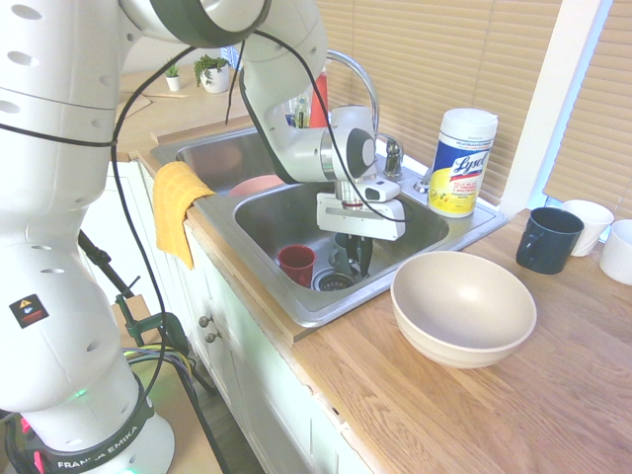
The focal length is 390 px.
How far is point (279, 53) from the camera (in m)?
0.45
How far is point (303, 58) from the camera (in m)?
0.46
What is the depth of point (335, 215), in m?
0.82
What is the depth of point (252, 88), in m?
0.53
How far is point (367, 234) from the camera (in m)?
0.78
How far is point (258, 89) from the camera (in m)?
0.52
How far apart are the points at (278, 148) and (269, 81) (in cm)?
17.7
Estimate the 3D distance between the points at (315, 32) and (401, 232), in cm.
41.0
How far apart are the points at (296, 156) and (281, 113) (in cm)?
7.5
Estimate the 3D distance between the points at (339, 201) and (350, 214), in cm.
3.5
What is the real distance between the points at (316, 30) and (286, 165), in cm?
26.0
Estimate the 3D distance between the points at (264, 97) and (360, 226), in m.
0.35
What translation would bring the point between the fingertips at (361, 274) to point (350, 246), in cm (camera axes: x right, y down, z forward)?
-2.7, -6.1, -1.8
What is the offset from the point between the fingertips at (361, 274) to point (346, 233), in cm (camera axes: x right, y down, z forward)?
-3.6, -8.8, -2.2
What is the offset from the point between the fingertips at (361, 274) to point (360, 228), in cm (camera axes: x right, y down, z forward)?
-0.9, -9.8, -6.0
